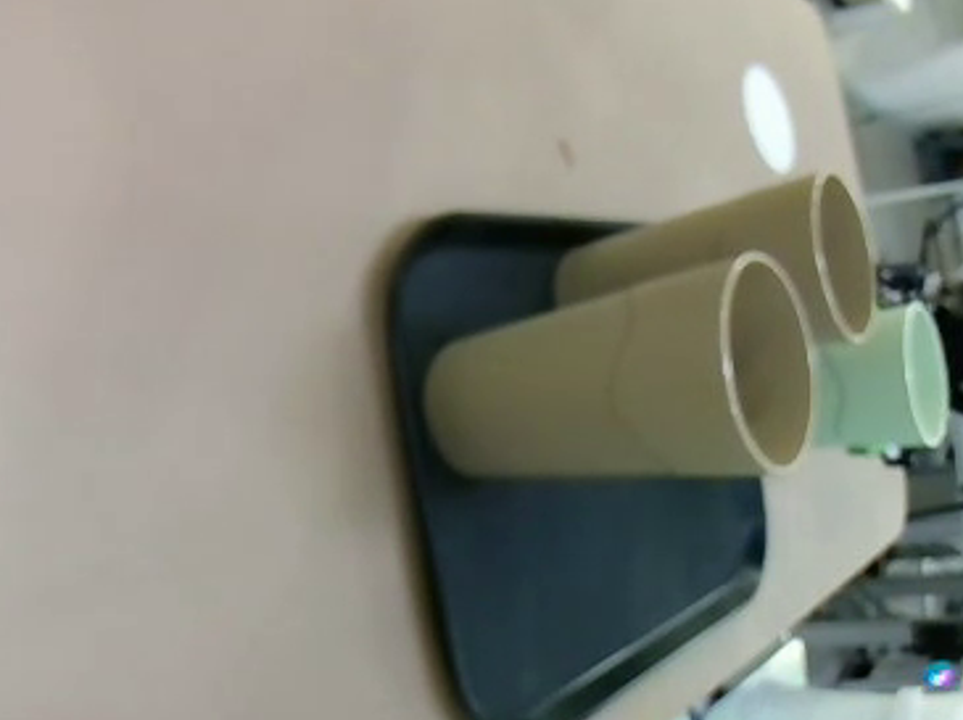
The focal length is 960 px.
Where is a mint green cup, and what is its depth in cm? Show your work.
Position in the image: (885, 394)
Edge pixels: (882, 309), (882, 447)
Size in the image = 447 - 309 = 138 px
Real size ≈ 8.1 cm
Distance from the camera = focal length × real size / size in the image = 960 × 8.1 / 138 = 56.3 cm
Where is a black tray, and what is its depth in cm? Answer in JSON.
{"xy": [568, 584], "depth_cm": 50.8}
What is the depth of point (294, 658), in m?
0.366
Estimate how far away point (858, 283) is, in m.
0.481
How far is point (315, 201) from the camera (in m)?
0.390
